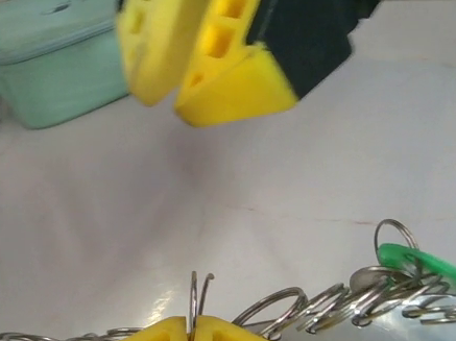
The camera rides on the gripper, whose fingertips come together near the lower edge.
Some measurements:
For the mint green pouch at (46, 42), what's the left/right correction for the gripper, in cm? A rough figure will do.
Something like 14 centimetres left.

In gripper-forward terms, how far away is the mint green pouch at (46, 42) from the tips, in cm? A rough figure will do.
Around 35 centimetres to go.

